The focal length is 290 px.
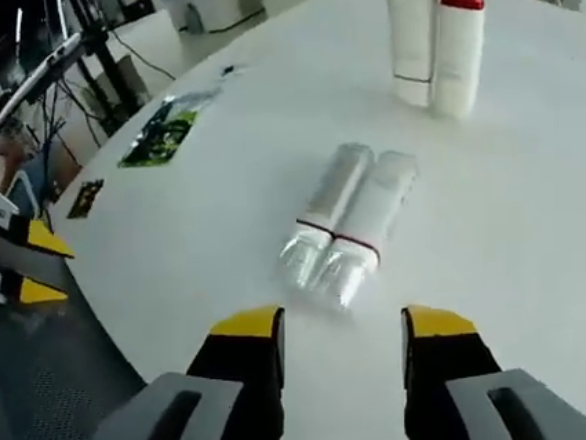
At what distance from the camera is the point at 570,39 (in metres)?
0.296

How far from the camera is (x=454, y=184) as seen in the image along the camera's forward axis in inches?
8.04

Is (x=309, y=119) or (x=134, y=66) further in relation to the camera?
(x=134, y=66)

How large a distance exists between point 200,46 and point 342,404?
368.7 cm

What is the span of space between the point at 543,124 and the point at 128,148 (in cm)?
53.2

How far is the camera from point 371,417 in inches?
5.28

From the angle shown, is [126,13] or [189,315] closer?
[189,315]

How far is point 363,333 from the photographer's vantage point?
16.5cm

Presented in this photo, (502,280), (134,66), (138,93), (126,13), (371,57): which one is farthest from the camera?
(126,13)

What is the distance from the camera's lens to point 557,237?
0.149 m

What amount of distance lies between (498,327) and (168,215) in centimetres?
28.4

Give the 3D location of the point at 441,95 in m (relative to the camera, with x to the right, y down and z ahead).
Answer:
(0.139, -0.117, 0.232)

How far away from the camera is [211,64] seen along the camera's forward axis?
0.481m

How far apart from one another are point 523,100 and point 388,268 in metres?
0.263

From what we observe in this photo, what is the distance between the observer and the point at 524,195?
0.177 m

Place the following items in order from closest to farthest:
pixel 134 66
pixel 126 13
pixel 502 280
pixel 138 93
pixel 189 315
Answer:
pixel 502 280 → pixel 189 315 → pixel 134 66 → pixel 138 93 → pixel 126 13

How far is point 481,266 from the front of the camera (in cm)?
16.2

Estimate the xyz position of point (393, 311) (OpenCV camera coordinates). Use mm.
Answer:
(60, 58, 167)

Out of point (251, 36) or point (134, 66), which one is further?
point (134, 66)

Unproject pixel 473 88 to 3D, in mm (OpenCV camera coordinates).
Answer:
(163, -118, 209)

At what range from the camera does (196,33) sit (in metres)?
3.394

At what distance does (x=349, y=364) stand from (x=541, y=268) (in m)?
0.143

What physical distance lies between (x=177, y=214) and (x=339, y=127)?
181 mm
